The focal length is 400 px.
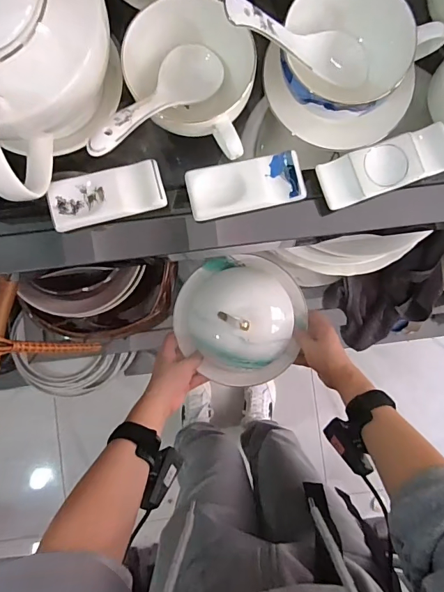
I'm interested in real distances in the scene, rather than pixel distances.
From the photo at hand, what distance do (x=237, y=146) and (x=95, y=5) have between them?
11.2 cm

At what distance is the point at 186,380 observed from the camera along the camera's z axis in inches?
22.09

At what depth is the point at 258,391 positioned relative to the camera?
1184 mm

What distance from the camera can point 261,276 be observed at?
601mm

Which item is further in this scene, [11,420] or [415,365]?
[11,420]

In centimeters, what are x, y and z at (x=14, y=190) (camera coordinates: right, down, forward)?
(-11.9, -6.1, 23.7)

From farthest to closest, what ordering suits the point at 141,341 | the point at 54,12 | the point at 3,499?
the point at 3,499, the point at 141,341, the point at 54,12

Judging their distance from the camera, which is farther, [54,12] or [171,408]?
[171,408]

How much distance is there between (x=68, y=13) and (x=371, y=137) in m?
0.21

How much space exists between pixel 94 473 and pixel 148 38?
15.57 inches

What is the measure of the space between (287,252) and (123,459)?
1.011 ft

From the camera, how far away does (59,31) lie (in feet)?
0.73

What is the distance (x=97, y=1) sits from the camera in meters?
0.23

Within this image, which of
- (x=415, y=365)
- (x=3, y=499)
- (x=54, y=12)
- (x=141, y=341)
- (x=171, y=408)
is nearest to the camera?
(x=54, y=12)

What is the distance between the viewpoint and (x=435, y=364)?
1.23m

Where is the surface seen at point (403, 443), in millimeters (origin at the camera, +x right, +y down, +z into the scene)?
(194, 157, 420)

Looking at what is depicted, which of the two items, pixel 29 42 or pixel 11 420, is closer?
pixel 29 42

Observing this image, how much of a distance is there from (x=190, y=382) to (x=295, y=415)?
0.93m

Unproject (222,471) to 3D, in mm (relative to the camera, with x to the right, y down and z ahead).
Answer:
(1, 312, 717)

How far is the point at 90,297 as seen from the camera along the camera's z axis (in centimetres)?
54.8

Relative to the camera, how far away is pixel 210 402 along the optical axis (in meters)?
1.19

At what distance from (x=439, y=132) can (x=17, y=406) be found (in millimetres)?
1697

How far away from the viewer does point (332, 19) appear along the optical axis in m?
0.28
